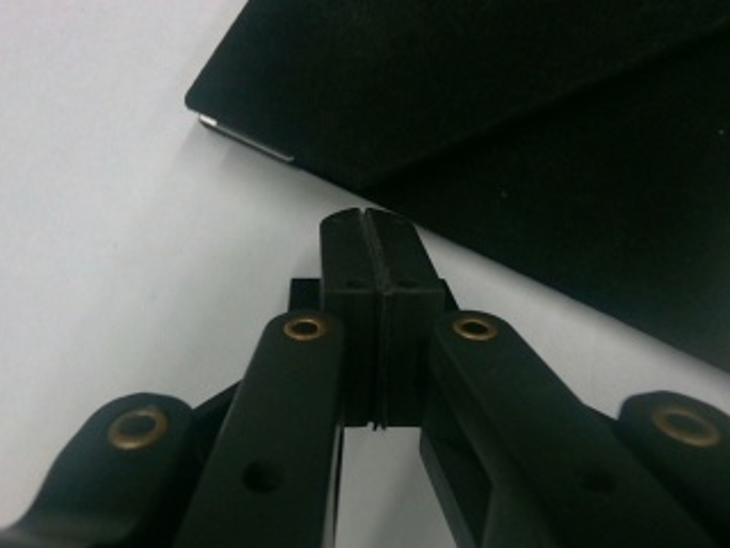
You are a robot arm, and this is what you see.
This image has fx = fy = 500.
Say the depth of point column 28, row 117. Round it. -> Roughly 0.14 m.
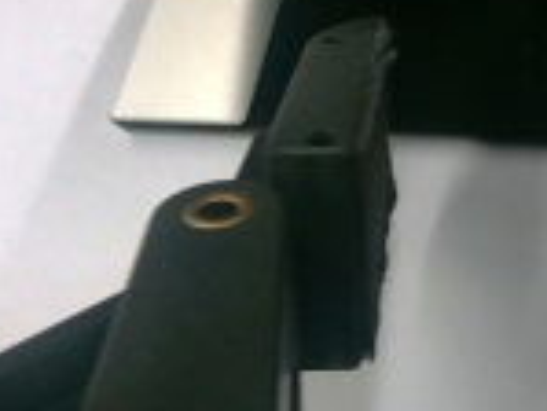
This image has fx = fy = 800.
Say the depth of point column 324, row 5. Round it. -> Roughly 0.14 m.
